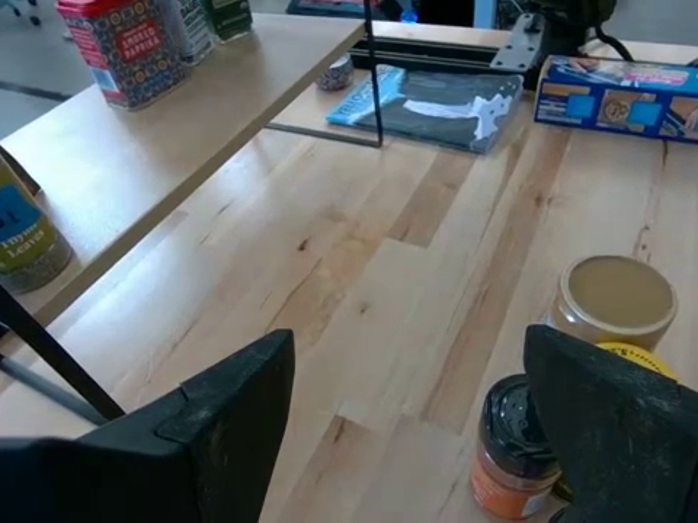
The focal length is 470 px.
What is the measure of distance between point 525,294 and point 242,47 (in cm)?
34.9

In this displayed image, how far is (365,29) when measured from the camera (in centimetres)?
47.0

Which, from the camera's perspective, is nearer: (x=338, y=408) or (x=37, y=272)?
(x=37, y=272)

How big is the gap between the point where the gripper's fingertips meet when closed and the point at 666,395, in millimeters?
54

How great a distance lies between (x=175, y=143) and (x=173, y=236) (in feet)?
0.591

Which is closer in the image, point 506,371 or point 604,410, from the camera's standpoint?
point 604,410

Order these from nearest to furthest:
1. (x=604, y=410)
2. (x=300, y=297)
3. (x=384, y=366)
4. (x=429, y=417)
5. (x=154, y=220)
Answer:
(x=604, y=410) → (x=154, y=220) → (x=429, y=417) → (x=384, y=366) → (x=300, y=297)

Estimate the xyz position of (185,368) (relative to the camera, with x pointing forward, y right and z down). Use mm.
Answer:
(386, -133, 87)

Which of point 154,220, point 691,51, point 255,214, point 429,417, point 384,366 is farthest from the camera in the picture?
point 691,51

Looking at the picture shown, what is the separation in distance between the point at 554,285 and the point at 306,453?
0.245 meters

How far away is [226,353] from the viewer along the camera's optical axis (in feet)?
1.284

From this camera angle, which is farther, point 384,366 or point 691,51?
point 691,51

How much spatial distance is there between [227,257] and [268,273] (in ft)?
0.168

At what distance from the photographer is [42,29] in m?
3.614

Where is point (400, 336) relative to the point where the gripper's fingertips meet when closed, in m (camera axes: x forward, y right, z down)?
(0.273, 0.029, 0.041)

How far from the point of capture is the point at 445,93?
2.037 ft

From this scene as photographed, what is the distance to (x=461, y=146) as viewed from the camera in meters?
0.545

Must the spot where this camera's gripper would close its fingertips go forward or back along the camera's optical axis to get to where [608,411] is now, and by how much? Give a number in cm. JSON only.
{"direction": "back", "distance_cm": 3.7}

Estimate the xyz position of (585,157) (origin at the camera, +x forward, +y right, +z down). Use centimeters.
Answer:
(51.1, 26.0, -11.5)

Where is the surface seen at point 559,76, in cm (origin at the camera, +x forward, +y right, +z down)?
(52.3, 23.6, -20.9)

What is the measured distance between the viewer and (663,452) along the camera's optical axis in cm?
6.0

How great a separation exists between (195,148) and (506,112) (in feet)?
1.293

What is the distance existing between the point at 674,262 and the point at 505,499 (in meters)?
0.278

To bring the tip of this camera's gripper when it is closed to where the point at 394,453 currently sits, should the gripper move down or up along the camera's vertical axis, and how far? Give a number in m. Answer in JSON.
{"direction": "down", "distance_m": 0.111}

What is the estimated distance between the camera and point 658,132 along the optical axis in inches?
20.11

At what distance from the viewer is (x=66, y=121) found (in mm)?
393

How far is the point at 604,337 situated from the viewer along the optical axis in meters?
0.239
